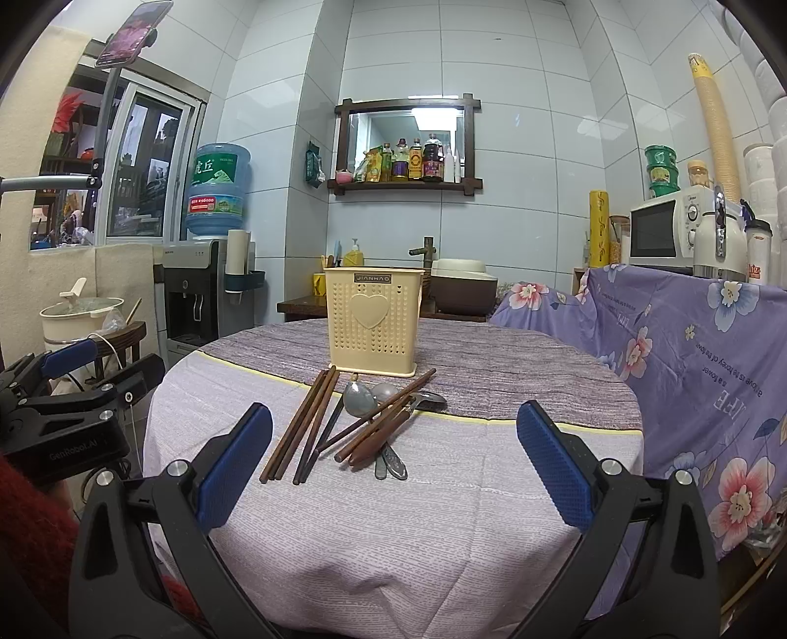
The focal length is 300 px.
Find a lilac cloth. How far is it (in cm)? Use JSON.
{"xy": [646, 325], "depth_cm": 63.0}
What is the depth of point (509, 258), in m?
1.371
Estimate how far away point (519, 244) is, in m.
1.350
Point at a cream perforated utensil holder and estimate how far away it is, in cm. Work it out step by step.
Position in the image: (373, 304)
Opposite edges: (328, 319), (417, 323)
Apparent size = √((417 − 328)² + (323 − 319)²) = 89 px
True size ≈ 13.1 cm
Distance = focal length × true size ÷ apparent size = 300 × 13.1 ÷ 89 = 44.2 cm
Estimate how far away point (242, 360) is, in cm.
46.6
